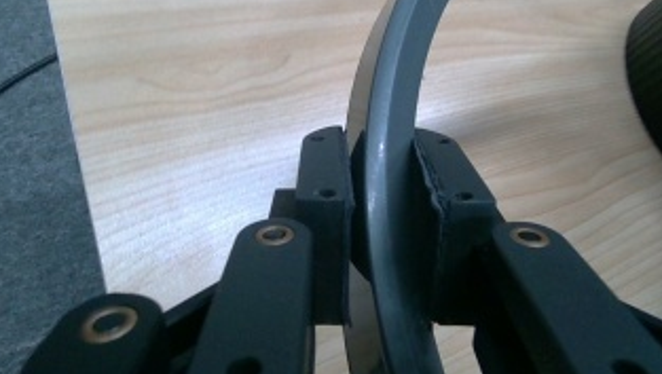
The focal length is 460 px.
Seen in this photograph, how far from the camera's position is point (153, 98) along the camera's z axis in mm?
222

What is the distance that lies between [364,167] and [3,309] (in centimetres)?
83.8

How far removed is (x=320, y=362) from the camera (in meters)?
0.198

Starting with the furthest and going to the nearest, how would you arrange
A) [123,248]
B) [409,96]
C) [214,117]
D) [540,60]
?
[540,60], [214,117], [123,248], [409,96]

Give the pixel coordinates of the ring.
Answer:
(388, 165)

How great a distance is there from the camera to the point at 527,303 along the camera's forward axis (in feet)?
0.196

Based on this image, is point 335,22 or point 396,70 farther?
point 335,22

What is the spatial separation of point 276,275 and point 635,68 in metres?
0.328

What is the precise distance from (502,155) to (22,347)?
2.529 ft

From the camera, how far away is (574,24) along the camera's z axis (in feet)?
1.010

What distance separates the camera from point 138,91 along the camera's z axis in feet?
0.728

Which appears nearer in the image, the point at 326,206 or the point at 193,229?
the point at 326,206

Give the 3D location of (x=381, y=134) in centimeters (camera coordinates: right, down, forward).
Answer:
(1.0, -1.0, 8.8)

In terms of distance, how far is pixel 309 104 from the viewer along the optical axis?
9.46 inches

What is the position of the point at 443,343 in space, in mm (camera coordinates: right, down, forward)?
(53, 73, 215)

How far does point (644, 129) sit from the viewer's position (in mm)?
290

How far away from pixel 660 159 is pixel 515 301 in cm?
29.0

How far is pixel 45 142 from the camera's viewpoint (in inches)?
32.17
